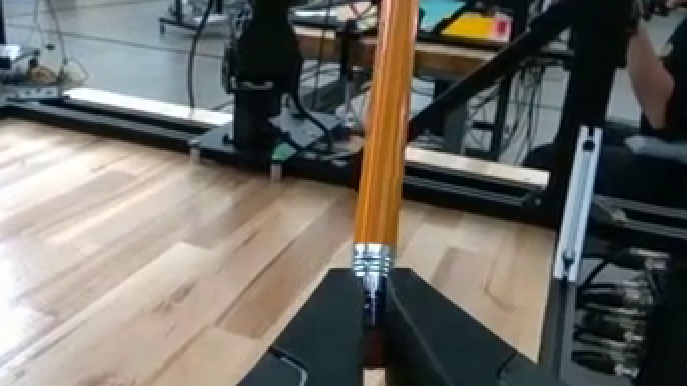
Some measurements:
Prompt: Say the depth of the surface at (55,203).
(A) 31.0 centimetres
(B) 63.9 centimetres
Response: B

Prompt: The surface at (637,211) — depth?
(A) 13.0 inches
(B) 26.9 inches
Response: B

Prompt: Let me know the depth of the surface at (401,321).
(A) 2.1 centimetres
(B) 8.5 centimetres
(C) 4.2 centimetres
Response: B

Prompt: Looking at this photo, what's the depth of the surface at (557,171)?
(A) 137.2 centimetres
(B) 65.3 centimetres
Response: B

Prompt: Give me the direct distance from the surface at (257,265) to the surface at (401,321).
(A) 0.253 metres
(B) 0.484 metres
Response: B

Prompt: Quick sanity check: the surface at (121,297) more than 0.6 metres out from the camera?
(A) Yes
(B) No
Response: B

